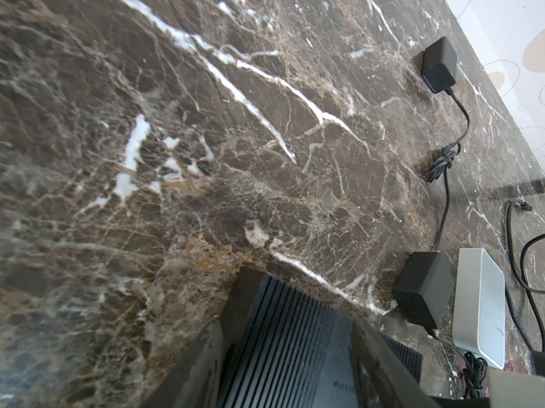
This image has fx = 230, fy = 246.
Which of the point at (495, 104) and the point at (92, 18) is at the front, depth-wise?
The point at (92, 18)
Estimate the distance from the camera to the point at (343, 215).
17.3 centimetres
what is distance of the point at (90, 374) to the camera
9.2 centimetres
In three-dimensional space, how far apart are the point at (495, 104) and the point at (343, 215)?
50.7 centimetres
